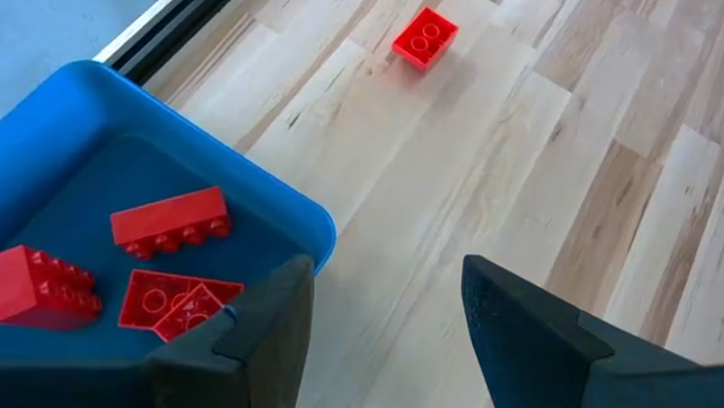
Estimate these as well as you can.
1. For this image, is point (595, 150) less than 0.4 meters away from the camera?
yep
2. Is the gap between the camera and the blue tray at pixel (104, 107) smaller than 0.5 meters?
yep
3. Could you estimate how far point (471, 100) is from the camera, in metres? Round it.
0.34 meters
4. does point (384, 196) exceed 0.42 meters in distance from the camera
nope
5. Say the depth of point (569, 221). Use metres. Round it.
0.31 meters
6. Tell me how far it is between point (288, 165) and the blue tray at pixel (104, 107). Use metres. Round it.
0.12 meters
7. how far apart point (384, 196) and point (605, 249)
Use metres. Round it.
0.16 meters
8. Find out if point (605, 249) is farther than 0.39 meters from the camera
nope
